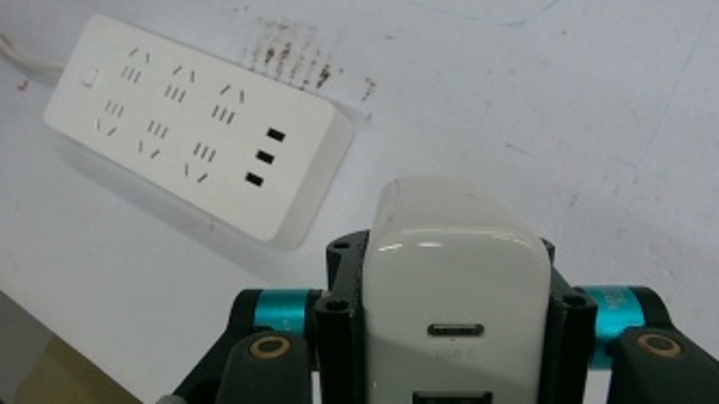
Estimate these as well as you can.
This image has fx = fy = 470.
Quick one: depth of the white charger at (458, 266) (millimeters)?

~76 millimeters

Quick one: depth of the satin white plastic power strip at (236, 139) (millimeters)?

~273 millimeters

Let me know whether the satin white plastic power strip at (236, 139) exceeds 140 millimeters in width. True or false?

False

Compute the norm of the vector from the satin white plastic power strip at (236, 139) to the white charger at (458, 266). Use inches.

~9.0 inches

